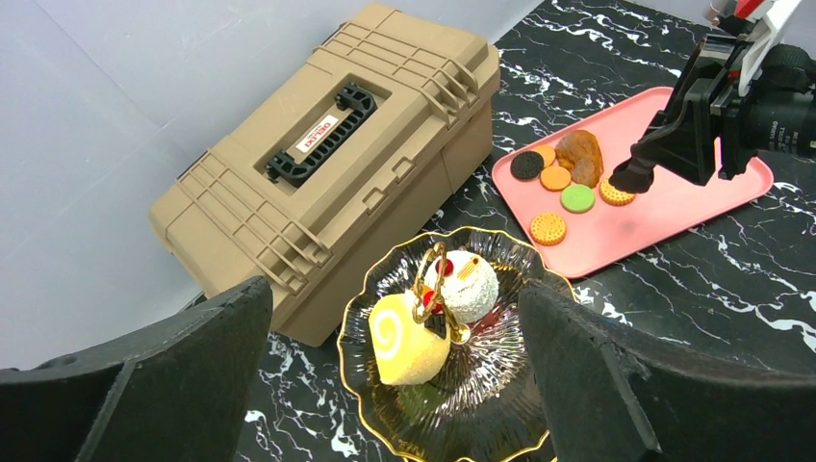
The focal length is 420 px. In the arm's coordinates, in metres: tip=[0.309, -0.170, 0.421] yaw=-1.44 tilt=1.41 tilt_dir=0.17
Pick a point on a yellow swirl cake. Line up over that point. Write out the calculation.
Yellow swirl cake: pixel (412, 350)
Spot straight below the gripper: (456, 378)
Gap right in the image ≈ -0.022 m
Gap up in the image ≈ 0.010 m
Image right, in the arm's axes = (cos(yaw), sin(yaw)) = (cos(-1.44), sin(-1.44)) = (0.130, -0.991)
Image up, in the arm's axes = (-sin(yaw), cos(yaw)) = (0.991, 0.130)
Move = gap right × image right + gap up × image up = -0.022 × (0.130, -0.991) + 0.010 × (0.991, 0.130) = (0.007, 0.023) m
Target = tip + move = (0.309, -0.170) + (0.007, 0.023) = (0.316, -0.147) m
Length of the move = √(0.007² + 0.023²) = 0.024 m
Lined up already (within 0.02 m)? 0.024 ≥ 0.02, so no
